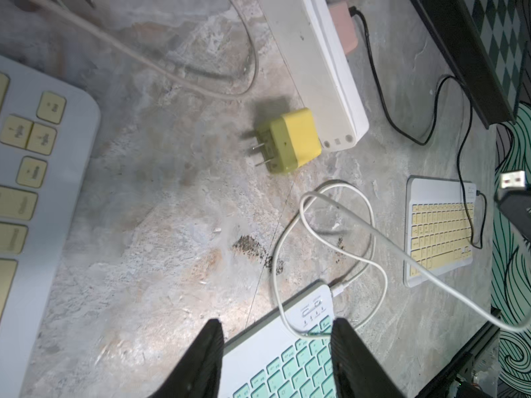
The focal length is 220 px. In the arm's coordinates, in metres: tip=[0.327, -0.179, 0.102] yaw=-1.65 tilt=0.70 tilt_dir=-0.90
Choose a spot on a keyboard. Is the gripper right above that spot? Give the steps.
Keyboard: at (31, 118)
Where the gripper would land: (212, 270)
Offset right in the picture ≈ -0.098 m
Offset up in the picture ≈ 0.095 m
Picture right, in the arm's axes = (cos(yaw), sin(yaw)) = (cos(-1.65), sin(-1.65)) = (-0.079, -0.997)
Picture up, in the arm's axes = (-sin(yaw), cos(yaw)) = (0.997, -0.079)
Move = offset right · picture right + offset up · picture up = -0.098 · (-0.079, -0.997) + 0.095 · (0.997, -0.079) = (0.102, 0.090) m
New position = tip + move = (0.327, -0.179) + (0.102, 0.090) = (0.429, -0.089) m
Distance to move = √(0.102² + 0.090²) = 0.136 m
Lined up (within 0.02 m)? 0.136 ≥ 0.02, so no
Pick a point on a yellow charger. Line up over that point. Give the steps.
Yellow charger: at (287, 136)
Where the gripper would land: (212, 270)
Offset right in the picture ≈ 0.051 m
Offset up in the picture ≈ 0.098 m
Picture right, in the arm's axes = (cos(yaw), sin(yaw)) = (cos(-1.65), sin(-1.65)) = (-0.079, -0.997)
Picture up, in the arm's axes = (-sin(yaw), cos(yaw)) = (0.997, -0.079)
Move = offset right · picture right + offset up · picture up = 0.051 · (-0.079, -0.997) + 0.098 · (0.997, -0.079) = (0.094, -0.059) m
New position = tip + move = (0.327, -0.179) + (0.094, -0.059) = (0.421, -0.238) m
Distance to move = √(0.094² + (-0.059)²) = 0.111 m
Lined up already (within 0.02 m)? 0.111 ≥ 0.02, so no
